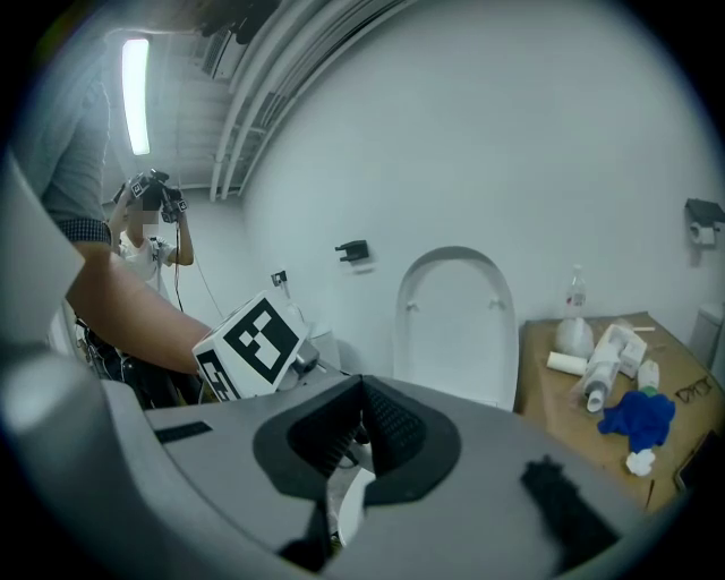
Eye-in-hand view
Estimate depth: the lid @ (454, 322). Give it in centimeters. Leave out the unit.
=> 48.0
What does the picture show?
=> A wide-angle view from a gripper in a white-walled room with a raised toilet lid, a brown table of assorted items, a person's arm, and someone wearing headgear in the background.
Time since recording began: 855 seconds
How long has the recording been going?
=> It has been going for 855 seconds.
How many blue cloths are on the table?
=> Just one.
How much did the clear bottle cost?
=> Can't tell from the photo.
